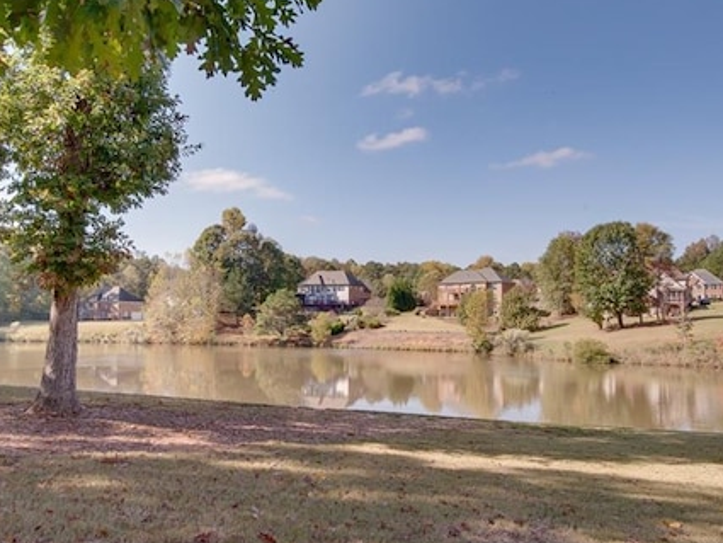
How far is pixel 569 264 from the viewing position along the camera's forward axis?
44.2m

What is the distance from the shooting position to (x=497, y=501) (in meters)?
4.90

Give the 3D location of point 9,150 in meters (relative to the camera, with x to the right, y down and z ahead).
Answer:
(-5.08, -1.73, 7.81)

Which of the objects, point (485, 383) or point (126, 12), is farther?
point (485, 383)

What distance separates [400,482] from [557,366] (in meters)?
22.9

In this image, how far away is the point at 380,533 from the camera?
390 cm

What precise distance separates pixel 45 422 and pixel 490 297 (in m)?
38.3

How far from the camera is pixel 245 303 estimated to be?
143ft

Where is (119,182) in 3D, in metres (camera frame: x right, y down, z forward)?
(-3.46, -1.26, 7.84)

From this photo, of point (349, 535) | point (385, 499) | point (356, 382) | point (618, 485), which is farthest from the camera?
point (356, 382)

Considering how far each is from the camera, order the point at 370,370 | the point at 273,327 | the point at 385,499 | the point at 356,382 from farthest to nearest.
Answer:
the point at 273,327 > the point at 370,370 > the point at 356,382 > the point at 385,499

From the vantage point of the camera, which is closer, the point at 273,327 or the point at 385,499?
the point at 385,499

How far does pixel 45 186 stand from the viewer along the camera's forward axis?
746cm

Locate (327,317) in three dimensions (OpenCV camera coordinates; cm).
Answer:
(-252, 336, 4019)

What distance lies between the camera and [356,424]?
909 cm

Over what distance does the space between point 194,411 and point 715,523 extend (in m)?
7.50

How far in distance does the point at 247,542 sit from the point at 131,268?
69.8 metres

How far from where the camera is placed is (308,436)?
768cm

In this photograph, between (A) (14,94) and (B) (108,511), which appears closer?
(B) (108,511)

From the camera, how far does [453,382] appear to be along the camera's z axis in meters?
20.8

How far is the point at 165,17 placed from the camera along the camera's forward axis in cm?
171

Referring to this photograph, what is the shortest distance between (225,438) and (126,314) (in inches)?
2476

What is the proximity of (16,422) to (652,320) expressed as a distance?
3882 centimetres
